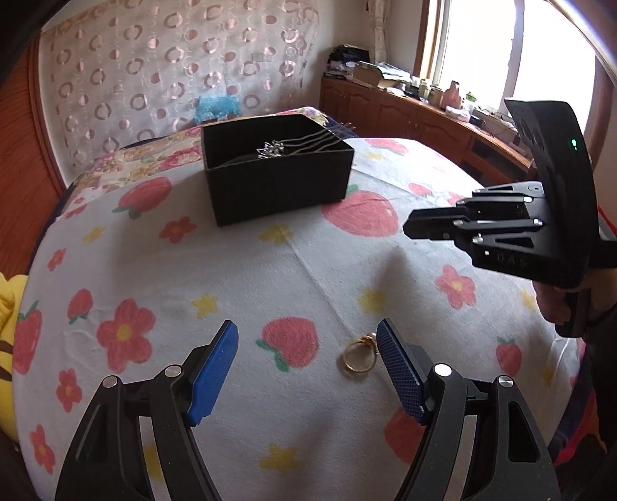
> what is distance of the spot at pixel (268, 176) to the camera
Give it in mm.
179 mm
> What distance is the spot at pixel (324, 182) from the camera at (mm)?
206 mm
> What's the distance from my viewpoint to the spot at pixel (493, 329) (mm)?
146 mm
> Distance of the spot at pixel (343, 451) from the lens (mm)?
96 mm
